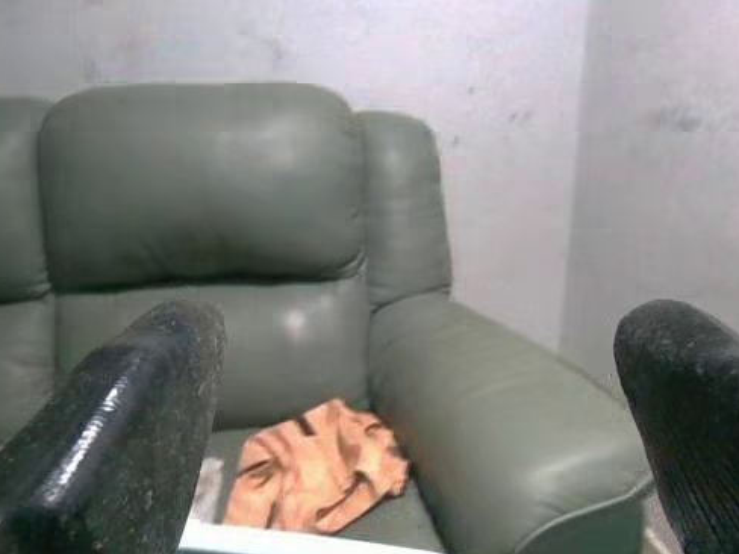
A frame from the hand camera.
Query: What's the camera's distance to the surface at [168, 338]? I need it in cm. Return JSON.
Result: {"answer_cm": 8.1}
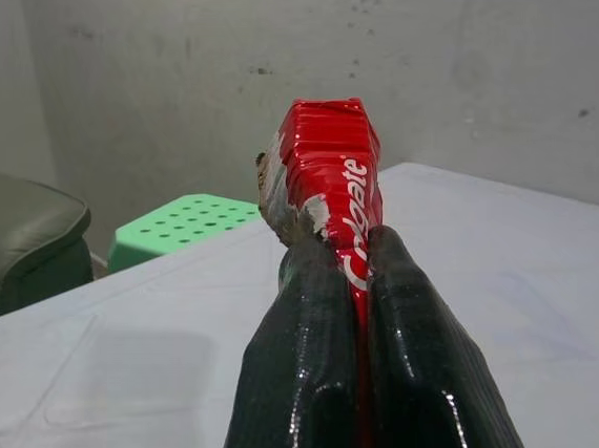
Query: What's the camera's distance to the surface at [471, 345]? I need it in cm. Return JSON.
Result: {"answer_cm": 6.4}
